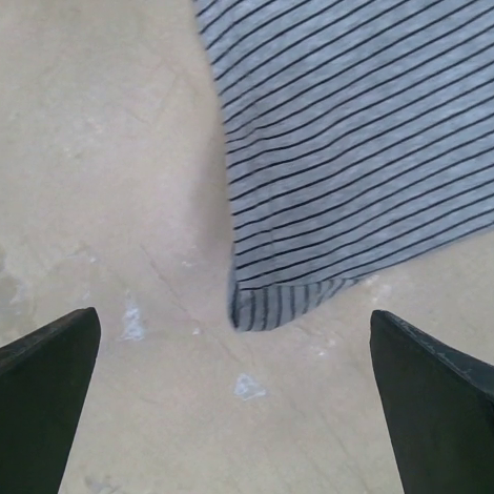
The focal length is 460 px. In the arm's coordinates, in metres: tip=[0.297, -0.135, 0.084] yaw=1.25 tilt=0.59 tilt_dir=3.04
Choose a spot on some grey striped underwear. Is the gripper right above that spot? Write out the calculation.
Grey striped underwear: pixel (433, 110)
Going straight down, the gripper lands at: (259, 257)
Offset right in the picture: about 0.072 m
Offset up in the picture: about 0.068 m
Picture right, in the arm's axes = (cos(yaw), sin(yaw)) = (cos(1.25), sin(1.25)) = (0.315, 0.949)
Picture up, in the arm's axes = (-sin(yaw), cos(yaw)) = (-0.949, 0.315)
Move = offset right * picture right + offset up * picture up = 0.072 * (0.315, 0.949) + 0.068 * (-0.949, 0.315) = (-0.042, 0.090) m
Target = tip + move = (0.297, -0.135) + (-0.042, 0.090) = (0.255, -0.045) m
Length of the move = sqrt((-0.042)^2 + 0.090^2) = 0.099 m
Lined up (within 0.02 m)? 0.099 >= 0.02, so no
